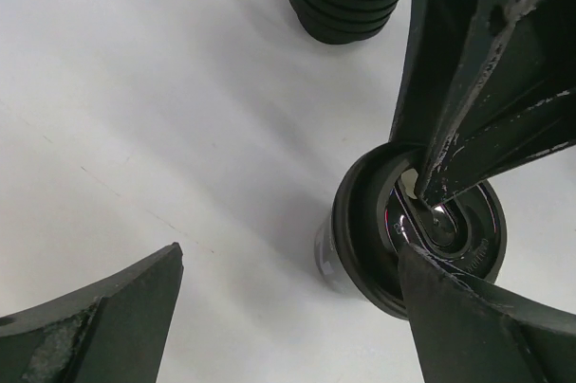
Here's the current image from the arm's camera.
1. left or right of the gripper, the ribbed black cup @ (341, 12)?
I'm going with right.
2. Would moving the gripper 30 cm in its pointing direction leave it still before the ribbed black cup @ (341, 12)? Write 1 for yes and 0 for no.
0
